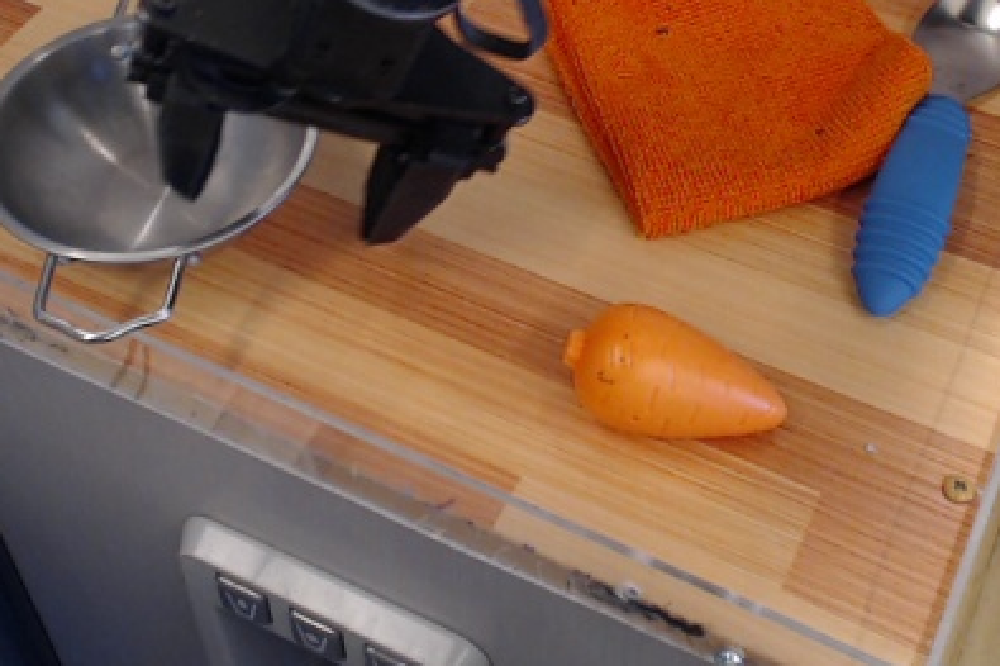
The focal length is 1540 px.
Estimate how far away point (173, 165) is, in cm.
41.2
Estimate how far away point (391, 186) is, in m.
0.420
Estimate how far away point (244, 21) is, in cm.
38.3
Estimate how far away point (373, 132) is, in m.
0.409
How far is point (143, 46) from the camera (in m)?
0.390
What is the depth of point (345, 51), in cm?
37.0
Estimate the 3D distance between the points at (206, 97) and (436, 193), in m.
0.067
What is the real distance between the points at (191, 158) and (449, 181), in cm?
6.9
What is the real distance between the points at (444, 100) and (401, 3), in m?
0.052
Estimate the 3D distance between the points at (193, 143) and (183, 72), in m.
0.023
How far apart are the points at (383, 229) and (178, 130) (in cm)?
6.7
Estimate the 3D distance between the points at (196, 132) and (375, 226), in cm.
6.1
